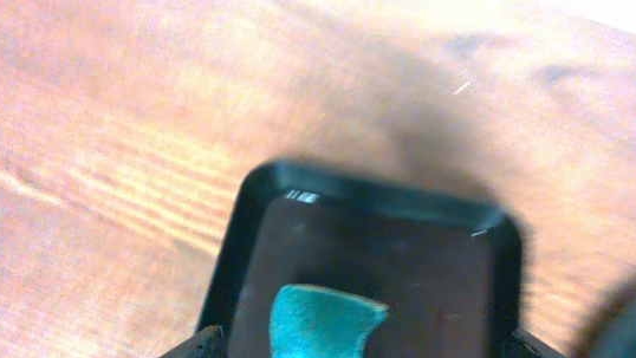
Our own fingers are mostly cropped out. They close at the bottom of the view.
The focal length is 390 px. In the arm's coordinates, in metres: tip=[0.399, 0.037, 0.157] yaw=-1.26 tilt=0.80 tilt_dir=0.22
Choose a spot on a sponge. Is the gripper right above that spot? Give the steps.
Sponge: pixel (324, 319)
Going straight down, the gripper lands at: (341, 349)
Error right in the picture ≈ -0.010 m
Error up in the picture ≈ 0.017 m
Picture right, in the arm's axes = (cos(yaw), sin(yaw)) = (cos(-1.26), sin(-1.26)) = (0.306, -0.952)
Picture up, in the arm's axes = (-sin(yaw), cos(yaw)) = (0.952, 0.306)
Move = error right × picture right + error up × picture up = -0.010 × (0.306, -0.952) + 0.017 × (0.952, 0.306) = (0.013, 0.015) m
Goal = tip + move = (0.399, 0.037) + (0.013, 0.015) = (0.412, 0.052) m
Length of the move = √(0.013² + 0.015²) = 0.01985 m
Lined up (within 0.02 m)? 0.01985 < 0.02, so yes
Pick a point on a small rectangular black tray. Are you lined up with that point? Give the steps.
Small rectangular black tray: pixel (406, 247)
Going straight down, the gripper lands at: (341, 349)
Error right in the picture ≈ 0.047 m
Error up in the picture ≈ 0.070 m
Picture right, in the arm's axes = (cos(yaw), sin(yaw)) = (cos(-1.26), sin(-1.26)) = (0.306, -0.952)
Picture up, in the arm's axes = (-sin(yaw), cos(yaw)) = (0.952, 0.306)
Move = error right × picture right + error up × picture up = 0.047 × (0.306, -0.952) + 0.070 × (0.952, 0.306) = (0.081, -0.023) m
Goal = tip + move = (0.399, 0.037) + (0.081, -0.023) = (0.480, 0.014) m
Length of the move = √(0.081² + (-0.023)²) = 0.084 m
Lined up (within 0.02 m)? 0.084 ≥ 0.02, so no
